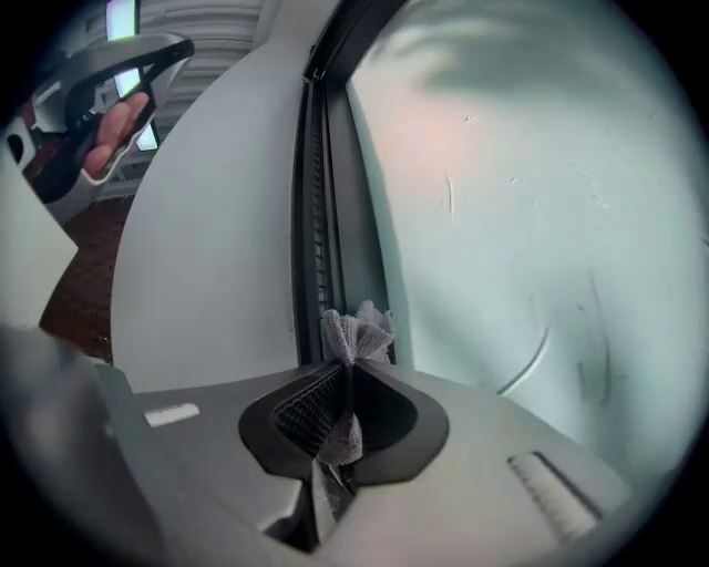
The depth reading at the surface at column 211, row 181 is 212 millimetres.
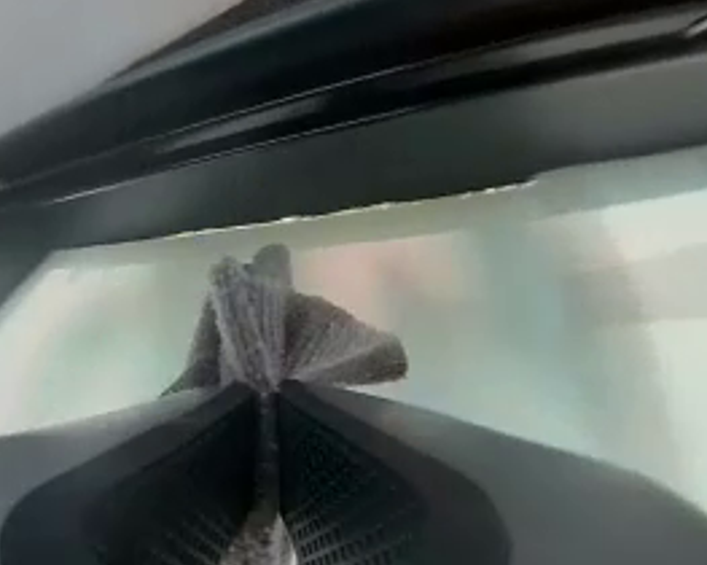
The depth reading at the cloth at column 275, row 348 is 108 millimetres.
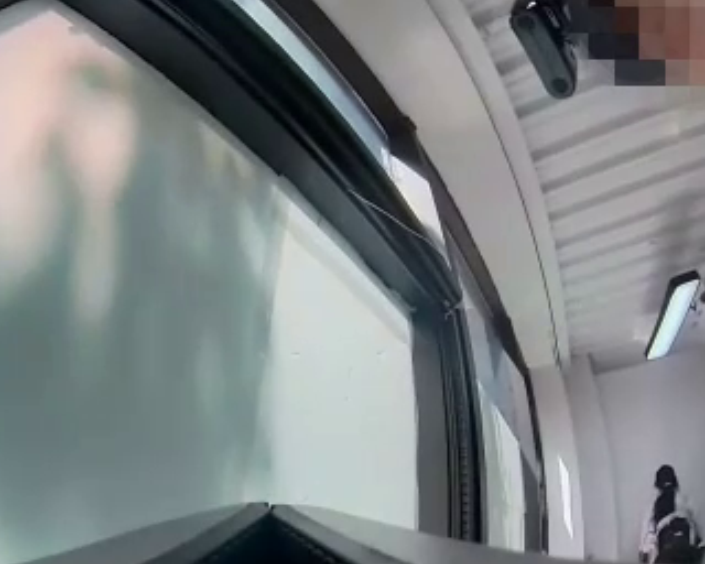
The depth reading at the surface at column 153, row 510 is 166 millimetres.
